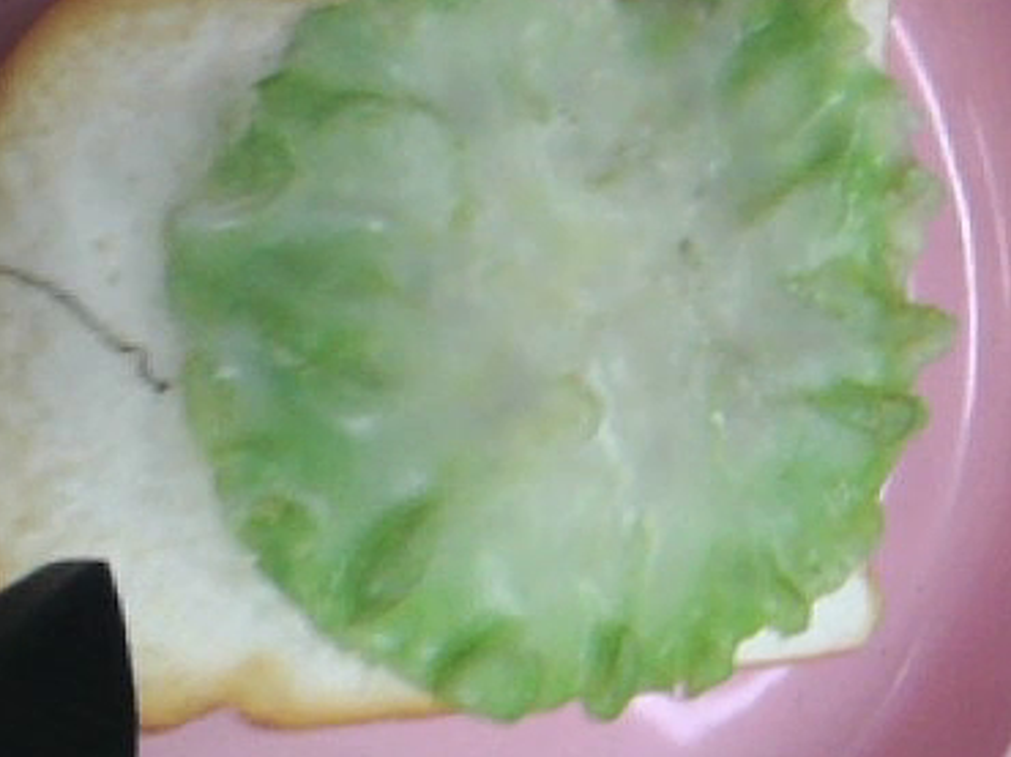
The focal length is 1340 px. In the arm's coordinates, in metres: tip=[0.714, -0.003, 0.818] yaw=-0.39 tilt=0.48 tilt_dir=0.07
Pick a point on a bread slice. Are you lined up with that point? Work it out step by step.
Bread slice: pixel (118, 94)
Spot straight below the gripper: (440, 473)
Gap right in the picture ~ -0.036 m
Gap up in the picture ~ 0.047 m
Picture right, in the arm's axes = (cos(yaw), sin(yaw)) = (cos(-0.39), sin(-0.39)) = (0.925, -0.380)
Picture up, in the arm's axes = (-sin(yaw), cos(yaw)) = (0.380, 0.925)
Move = gap right * picture right + gap up * picture up = -0.036 * (0.925, -0.380) + 0.047 * (0.380, 0.925) = (-0.015, 0.057) m
New position = tip + move = (0.714, -0.003) + (-0.015, 0.057) = (0.699, 0.054) m
Length of the move = sqrt((-0.015)**2 + 0.057**2) = 0.059 m
Lined up (within 0.02 m)? 0.059 >= 0.02, so no
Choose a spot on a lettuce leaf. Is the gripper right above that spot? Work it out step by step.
Lettuce leaf: pixel (556, 337)
Spot straight below the gripper: (440, 473)
Gap right in the picture ~ 0.017 m
Gap up in the picture ~ 0.016 m
Picture right, in the arm's axes = (cos(yaw), sin(yaw)) = (cos(-0.39), sin(-0.39)) = (0.925, -0.380)
Picture up, in the arm's axes = (-sin(yaw), cos(yaw)) = (0.380, 0.925)
Move = gap right * picture right + gap up * picture up = 0.017 * (0.925, -0.380) + 0.016 * (0.380, 0.925) = (0.022, 0.008) m
New position = tip + move = (0.714, -0.003) + (0.022, 0.008) = (0.736, 0.005) m
Length of the move = sqrt(0.022**2 + 0.008**2) = 0.023 m
Lined up (within 0.02 m)? 0.023 >= 0.02, so no
